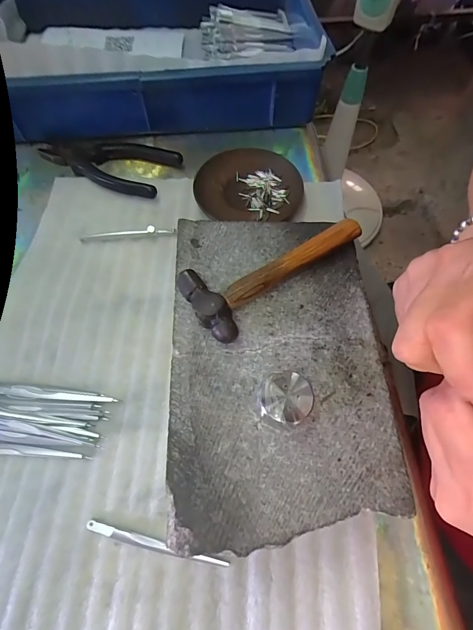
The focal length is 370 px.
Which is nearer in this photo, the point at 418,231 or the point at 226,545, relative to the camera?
the point at 226,545

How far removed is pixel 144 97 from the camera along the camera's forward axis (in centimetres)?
40.2

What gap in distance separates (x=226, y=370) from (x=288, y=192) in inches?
9.24

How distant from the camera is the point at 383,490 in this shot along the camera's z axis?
22.5 cm

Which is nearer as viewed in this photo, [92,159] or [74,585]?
[74,585]

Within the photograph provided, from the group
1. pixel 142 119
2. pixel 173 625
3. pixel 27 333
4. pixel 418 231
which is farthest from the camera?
pixel 418 231

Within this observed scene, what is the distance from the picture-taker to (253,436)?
23.8 centimetres

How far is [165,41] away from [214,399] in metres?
0.60

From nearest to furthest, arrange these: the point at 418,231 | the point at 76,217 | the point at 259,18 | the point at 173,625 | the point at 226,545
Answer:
1. the point at 226,545
2. the point at 173,625
3. the point at 76,217
4. the point at 259,18
5. the point at 418,231

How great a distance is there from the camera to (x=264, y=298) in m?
0.28

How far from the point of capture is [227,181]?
1.340 ft

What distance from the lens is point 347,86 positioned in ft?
2.62

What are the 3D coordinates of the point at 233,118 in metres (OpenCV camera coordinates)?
(-0.004, -0.237, 0.439)

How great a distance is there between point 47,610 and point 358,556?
8.35 inches

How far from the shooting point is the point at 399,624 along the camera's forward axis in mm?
240

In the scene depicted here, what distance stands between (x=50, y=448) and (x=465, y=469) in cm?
27.7

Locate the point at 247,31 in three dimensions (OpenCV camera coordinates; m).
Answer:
(0.016, -0.399, 0.514)

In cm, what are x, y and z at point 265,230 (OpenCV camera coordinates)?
(2.5, -7.4, 31.7)

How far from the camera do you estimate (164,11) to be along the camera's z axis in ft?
1.87

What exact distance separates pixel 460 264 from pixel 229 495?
17.7 centimetres

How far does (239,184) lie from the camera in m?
0.41

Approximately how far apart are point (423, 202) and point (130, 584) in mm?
1219
